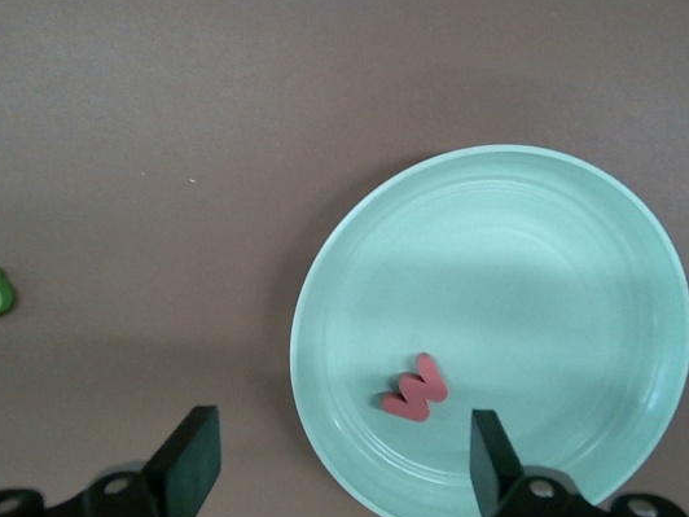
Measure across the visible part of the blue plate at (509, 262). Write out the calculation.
Physical size ≈ 19.6 cm
Edges: (293, 387), (687, 285)
Size in pixels = sqrt((687 - 293)^2 + (387 - 285)^2) = 407 px
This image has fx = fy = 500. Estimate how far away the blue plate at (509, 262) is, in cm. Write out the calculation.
Depth = focal length * physical size / size in pixels = 500 * 19.6 / 407 = 24.1 cm
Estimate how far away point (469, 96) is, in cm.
24.9
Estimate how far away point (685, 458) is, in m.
0.285
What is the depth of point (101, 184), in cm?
23.9
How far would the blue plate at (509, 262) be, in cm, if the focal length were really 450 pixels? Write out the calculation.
Depth = focal length * physical size / size in pixels = 450 * 19.6 / 407 = 21.7 cm
